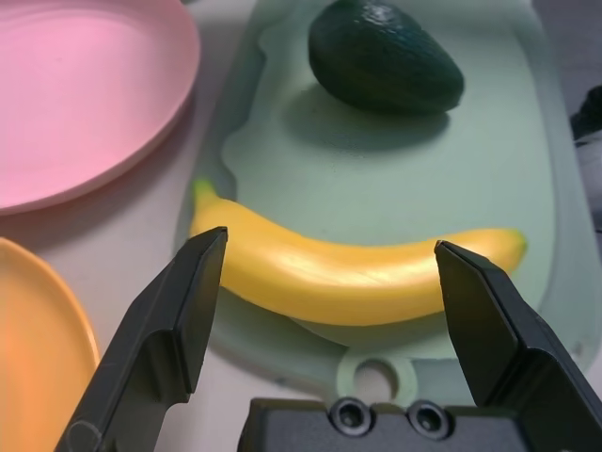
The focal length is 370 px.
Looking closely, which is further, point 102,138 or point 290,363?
point 102,138

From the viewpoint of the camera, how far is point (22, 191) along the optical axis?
0.200m

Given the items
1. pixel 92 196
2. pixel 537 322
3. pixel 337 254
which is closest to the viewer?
pixel 537 322

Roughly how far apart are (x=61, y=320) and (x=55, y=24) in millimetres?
215

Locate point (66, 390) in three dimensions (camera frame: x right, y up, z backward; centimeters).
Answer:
(-9.8, -6.8, -15.4)

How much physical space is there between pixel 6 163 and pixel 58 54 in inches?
3.47

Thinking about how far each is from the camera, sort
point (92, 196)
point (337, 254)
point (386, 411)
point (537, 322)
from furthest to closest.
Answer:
point (92, 196) → point (337, 254) → point (537, 322) → point (386, 411)

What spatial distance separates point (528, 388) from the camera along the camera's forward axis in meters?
0.080

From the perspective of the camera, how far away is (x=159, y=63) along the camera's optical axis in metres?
0.240

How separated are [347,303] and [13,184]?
19.4cm

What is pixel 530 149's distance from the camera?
212 mm

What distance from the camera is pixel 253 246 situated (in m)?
0.154

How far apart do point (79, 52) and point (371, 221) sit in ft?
0.737

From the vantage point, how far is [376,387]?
16.1 cm

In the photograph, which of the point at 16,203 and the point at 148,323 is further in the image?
the point at 16,203

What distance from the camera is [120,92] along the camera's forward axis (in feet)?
0.761

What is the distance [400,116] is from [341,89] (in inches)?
1.64

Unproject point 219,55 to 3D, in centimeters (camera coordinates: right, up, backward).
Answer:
(-5.5, 11.8, -25.2)

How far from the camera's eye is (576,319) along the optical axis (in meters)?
0.171

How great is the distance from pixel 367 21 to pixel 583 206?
151 mm

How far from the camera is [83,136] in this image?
0.716 ft

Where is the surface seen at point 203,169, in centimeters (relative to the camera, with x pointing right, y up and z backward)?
(-5.5, 3.3, -21.1)

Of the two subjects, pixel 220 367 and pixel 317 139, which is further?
pixel 317 139
